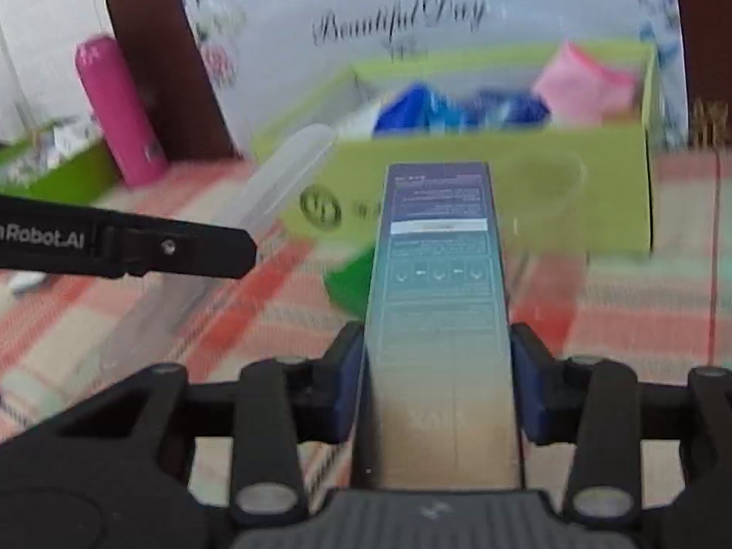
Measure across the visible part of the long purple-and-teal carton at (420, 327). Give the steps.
True size ≈ 3.2 cm
Edges: (366, 331), (507, 323)
Size in pixels = √((507 − 366)² + (331 − 323)²) = 141 px
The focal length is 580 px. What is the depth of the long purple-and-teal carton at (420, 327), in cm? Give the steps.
Distance = focal length × true size ÷ size in pixels = 580 × 3.2 ÷ 141 = 13.2 cm
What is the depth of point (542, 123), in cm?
38.9
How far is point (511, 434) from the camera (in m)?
0.104
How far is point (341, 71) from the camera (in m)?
0.517
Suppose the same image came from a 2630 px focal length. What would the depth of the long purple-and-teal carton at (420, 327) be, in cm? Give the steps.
Distance = focal length × true size ÷ size in pixels = 2630 × 3.2 ÷ 141 = 59.7 cm
